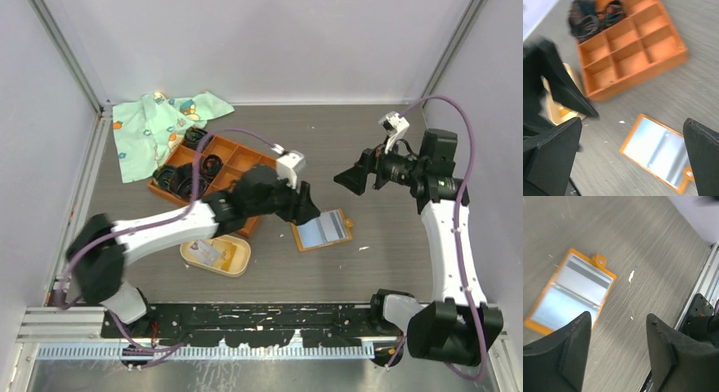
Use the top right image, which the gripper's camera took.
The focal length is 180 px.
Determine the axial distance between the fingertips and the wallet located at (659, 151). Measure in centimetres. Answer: 7.5
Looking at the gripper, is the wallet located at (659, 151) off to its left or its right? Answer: right
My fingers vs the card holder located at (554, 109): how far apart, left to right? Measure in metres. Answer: left 0.224
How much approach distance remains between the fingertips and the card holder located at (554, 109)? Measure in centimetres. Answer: 21.9
